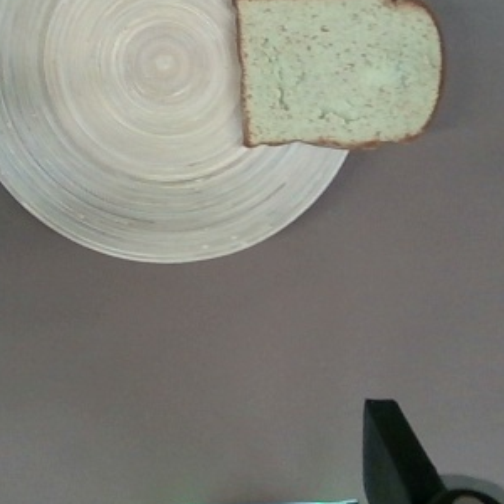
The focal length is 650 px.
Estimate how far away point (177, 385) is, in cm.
60.8
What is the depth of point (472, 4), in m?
0.487
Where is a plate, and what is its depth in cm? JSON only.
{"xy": [96, 36], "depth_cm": 49.5}
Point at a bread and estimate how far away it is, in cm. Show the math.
Location: (338, 64)
Edge pixels: (241, 67), (441, 71)
Size in pixels = √((441 − 241)² + (71 − 67)²) = 200 px
Real size ≈ 14.0 cm
Depth = focal length × real size ÷ size in pixels = 650 × 14.0 ÷ 200 = 45.5 cm
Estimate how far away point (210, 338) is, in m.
0.590
